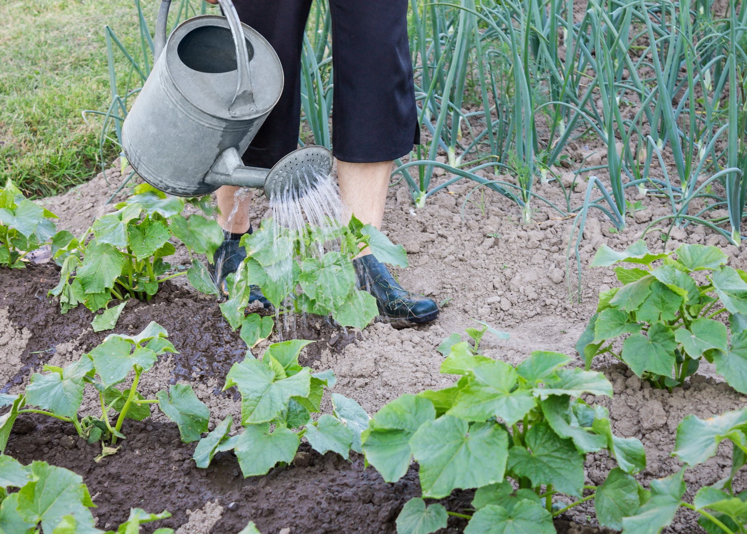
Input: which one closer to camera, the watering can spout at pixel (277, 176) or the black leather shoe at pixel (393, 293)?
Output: The watering can spout
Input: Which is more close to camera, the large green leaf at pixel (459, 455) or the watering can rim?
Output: The large green leaf
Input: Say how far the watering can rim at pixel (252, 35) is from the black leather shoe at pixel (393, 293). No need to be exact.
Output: ~0.6 metres
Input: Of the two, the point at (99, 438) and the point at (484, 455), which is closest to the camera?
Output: The point at (484, 455)
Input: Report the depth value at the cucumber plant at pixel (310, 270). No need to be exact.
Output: ~1.7 metres
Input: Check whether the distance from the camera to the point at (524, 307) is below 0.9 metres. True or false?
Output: False
